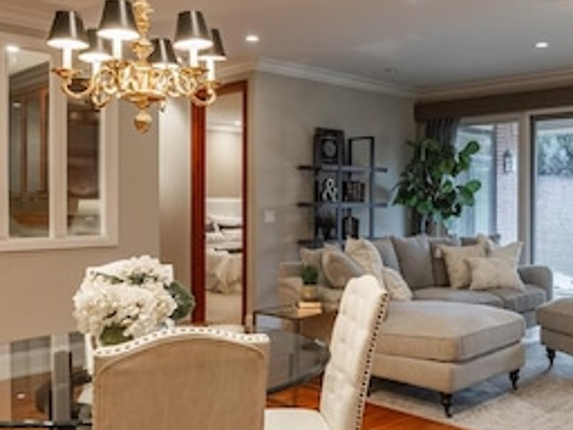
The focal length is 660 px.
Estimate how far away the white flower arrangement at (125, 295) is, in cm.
203.3
